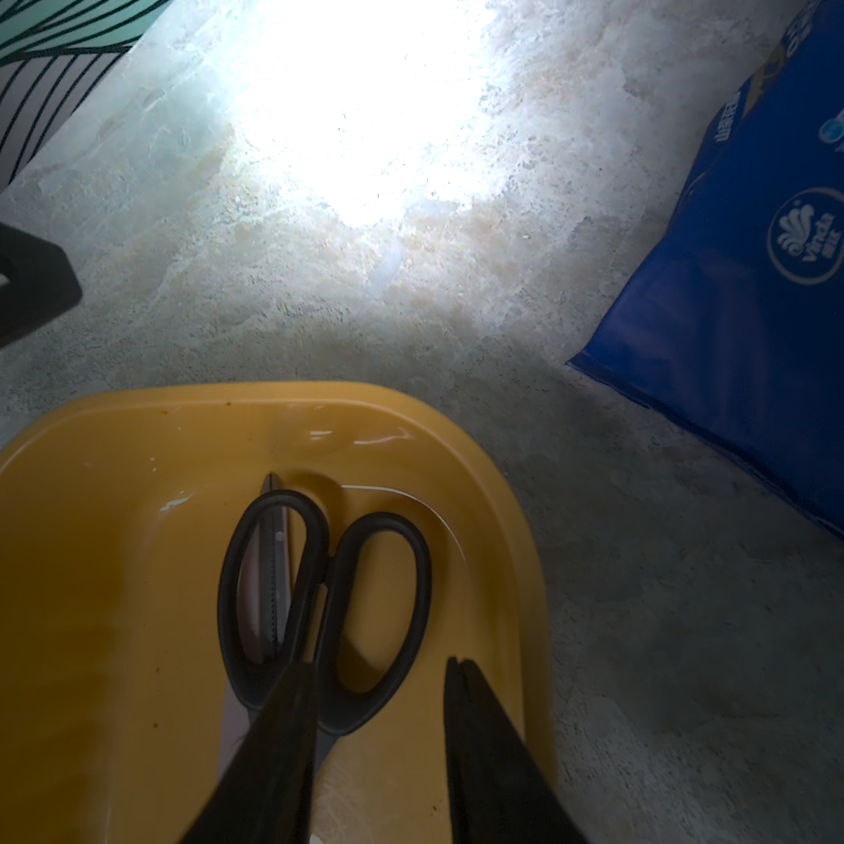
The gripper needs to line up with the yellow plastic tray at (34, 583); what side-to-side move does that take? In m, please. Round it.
0.11 left
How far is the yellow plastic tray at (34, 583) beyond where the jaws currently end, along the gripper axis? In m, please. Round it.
0.05
